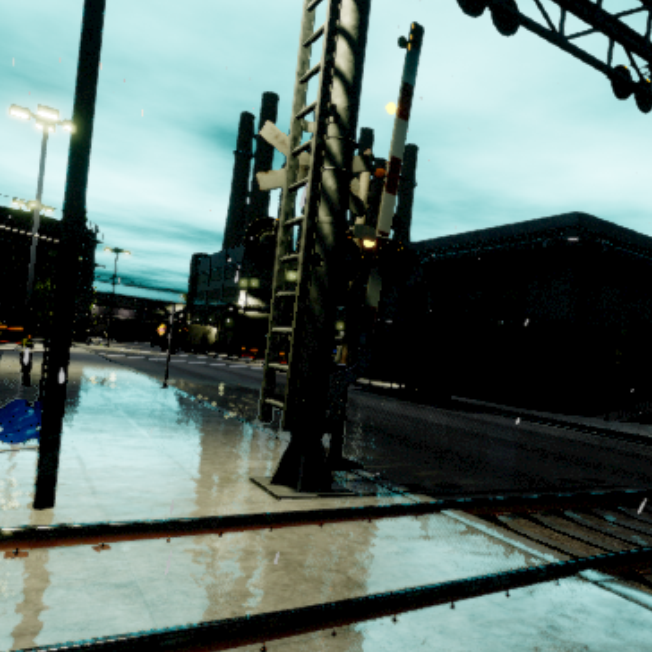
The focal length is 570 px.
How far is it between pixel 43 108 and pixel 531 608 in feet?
81.9

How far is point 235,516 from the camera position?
5668mm

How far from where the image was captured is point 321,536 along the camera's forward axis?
18.7 ft

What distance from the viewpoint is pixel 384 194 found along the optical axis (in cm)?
972

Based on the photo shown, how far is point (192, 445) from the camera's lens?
10133mm

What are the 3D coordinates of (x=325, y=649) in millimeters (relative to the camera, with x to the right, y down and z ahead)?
(8, 2049, 3488)

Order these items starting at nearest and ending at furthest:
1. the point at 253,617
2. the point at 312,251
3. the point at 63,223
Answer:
1. the point at 253,617
2. the point at 63,223
3. the point at 312,251

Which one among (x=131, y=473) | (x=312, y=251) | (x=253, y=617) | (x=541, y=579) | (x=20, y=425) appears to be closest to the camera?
(x=253, y=617)

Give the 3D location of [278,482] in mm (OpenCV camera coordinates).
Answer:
(-576, 2064, 7425)

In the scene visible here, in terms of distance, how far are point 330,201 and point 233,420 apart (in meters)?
7.77

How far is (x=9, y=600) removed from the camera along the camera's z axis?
3.91m

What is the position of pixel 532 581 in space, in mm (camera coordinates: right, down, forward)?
(1866, 2295, 4798)

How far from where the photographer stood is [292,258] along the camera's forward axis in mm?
7456

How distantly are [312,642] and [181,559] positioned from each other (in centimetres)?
168

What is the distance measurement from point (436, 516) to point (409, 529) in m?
0.74

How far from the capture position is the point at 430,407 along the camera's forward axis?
89.9 ft

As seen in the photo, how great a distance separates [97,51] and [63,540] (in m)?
4.64

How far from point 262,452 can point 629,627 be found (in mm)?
6906

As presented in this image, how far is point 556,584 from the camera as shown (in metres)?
4.80

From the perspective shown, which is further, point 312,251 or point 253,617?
point 312,251

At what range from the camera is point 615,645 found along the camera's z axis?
374 cm

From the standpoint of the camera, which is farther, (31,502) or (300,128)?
(300,128)

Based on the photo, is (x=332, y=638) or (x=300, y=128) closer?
(x=332, y=638)
